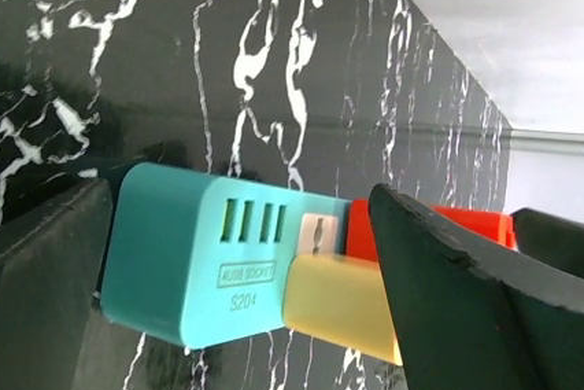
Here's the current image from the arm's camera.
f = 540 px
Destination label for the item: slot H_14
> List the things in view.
In view are a teal USB socket block, a yellow piece, a red piece, a black surface with white veins, and dark gripper fingers.
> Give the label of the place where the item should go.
The item should go to slot H_14.
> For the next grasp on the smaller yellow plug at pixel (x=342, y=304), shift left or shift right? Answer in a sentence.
To center on the smaller yellow plug at pixel (x=342, y=304), the arm must translate right.
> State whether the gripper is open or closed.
The gripper is open, with its fingers spread apart.
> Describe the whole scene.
A teal block with slots and the words "4USB SOCKET" and "S204" on it sits on a black surface with white marble-like veins. A yellow piece and a red piece are next to it, and dark gripper fingers reach in from the left and right. A pale, plain area is visible at the upper right.
